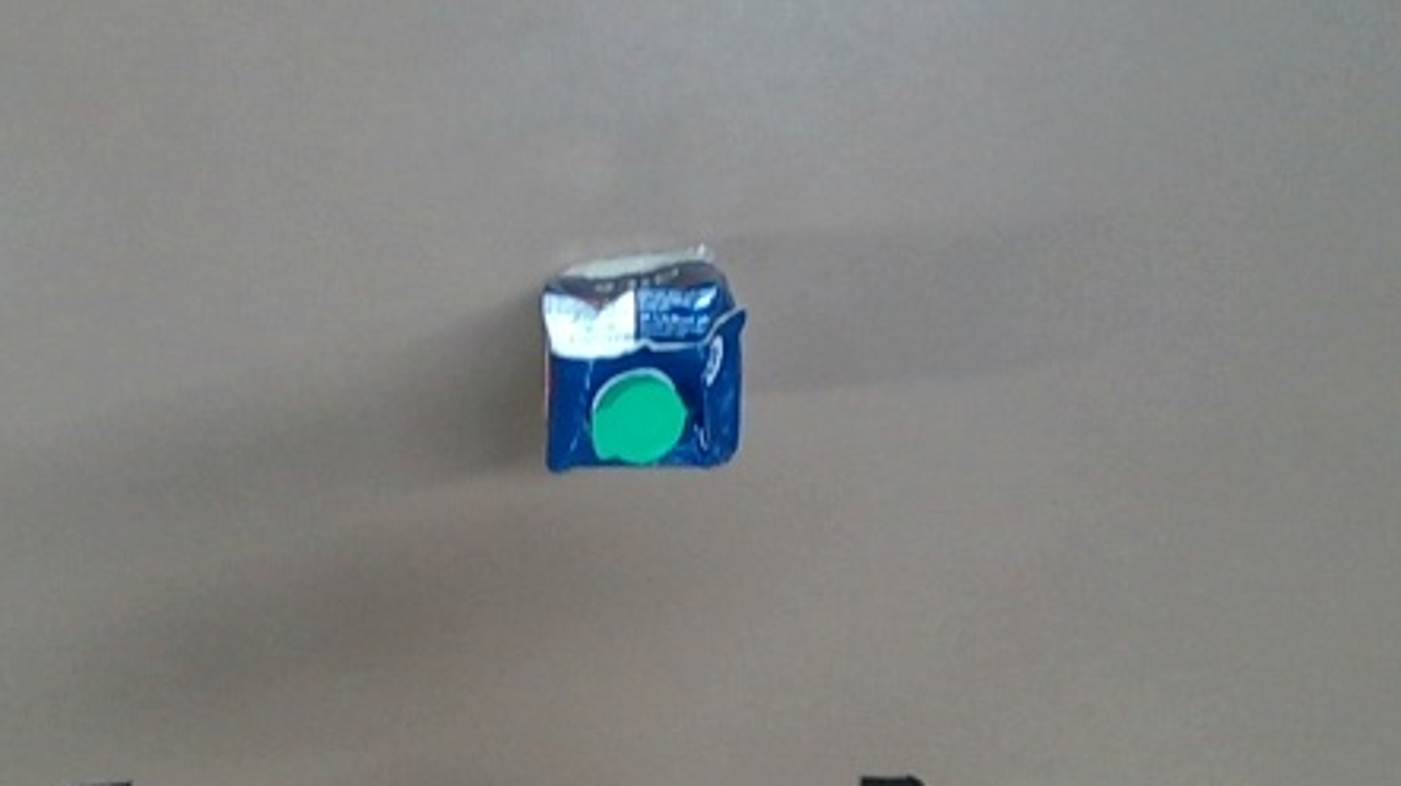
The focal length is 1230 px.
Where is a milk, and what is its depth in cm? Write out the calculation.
Position in the image: (641, 385)
Edge pixels: (550, 361), (740, 357)
Apparent span = √((740 − 550)² + (361 − 357)²) = 190 px
True span ≈ 7.0 cm
Depth = focal length × true span ÷ apparent span = 1230 × 7.0 ÷ 190 = 45.3 cm
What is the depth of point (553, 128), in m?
0.616
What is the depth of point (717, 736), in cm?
66.5
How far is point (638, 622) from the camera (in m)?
0.656
